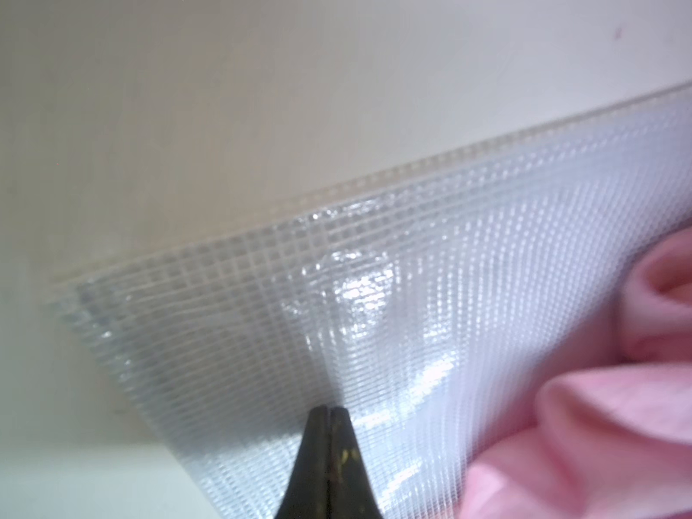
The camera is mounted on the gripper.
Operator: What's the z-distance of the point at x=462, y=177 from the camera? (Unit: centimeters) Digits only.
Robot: 7.0
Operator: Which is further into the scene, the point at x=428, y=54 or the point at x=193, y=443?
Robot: point at x=193, y=443
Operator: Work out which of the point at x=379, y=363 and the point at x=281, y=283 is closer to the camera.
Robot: point at x=281, y=283
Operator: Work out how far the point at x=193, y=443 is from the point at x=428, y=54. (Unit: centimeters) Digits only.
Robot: 10.9
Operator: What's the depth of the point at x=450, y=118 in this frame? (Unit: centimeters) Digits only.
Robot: 6.3
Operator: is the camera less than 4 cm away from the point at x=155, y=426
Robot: nope
